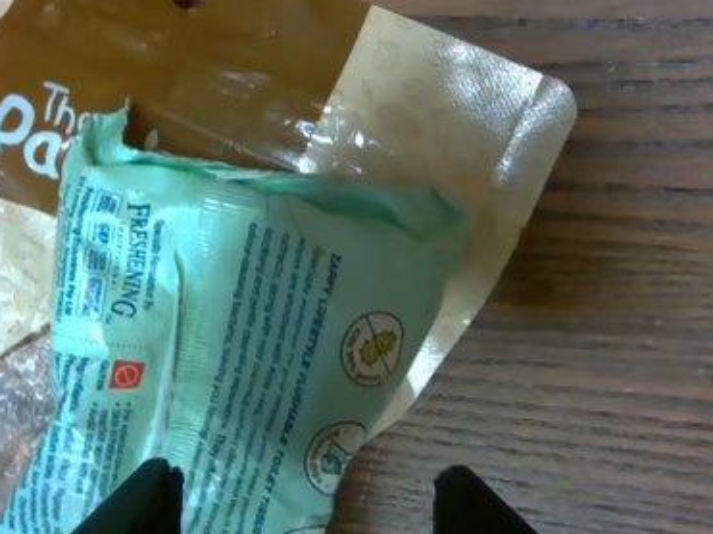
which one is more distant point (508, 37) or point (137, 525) point (508, 37)
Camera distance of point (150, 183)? 10.1 cm
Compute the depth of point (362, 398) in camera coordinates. 10.4 cm
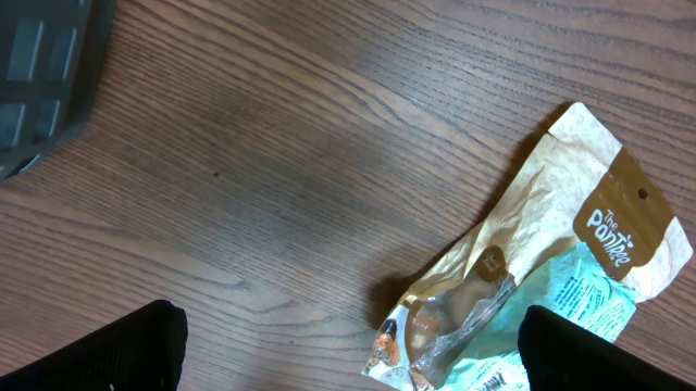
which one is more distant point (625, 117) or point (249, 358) point (249, 358)
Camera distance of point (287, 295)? 25.9 cm
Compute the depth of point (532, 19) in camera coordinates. 20.9 cm
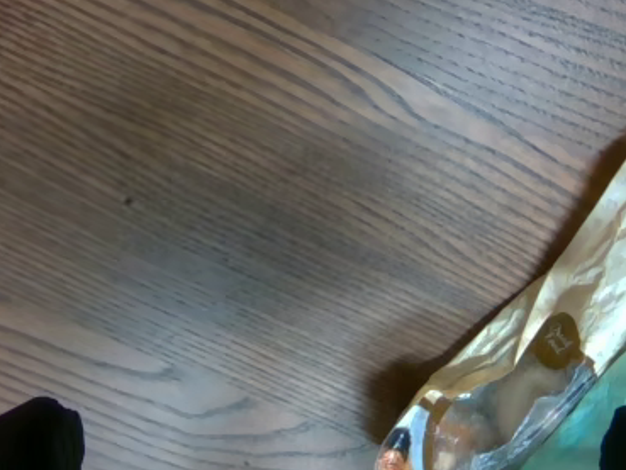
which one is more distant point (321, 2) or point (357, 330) point (357, 330)
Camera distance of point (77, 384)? 26.3 cm
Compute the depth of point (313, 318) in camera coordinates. 24.9 cm
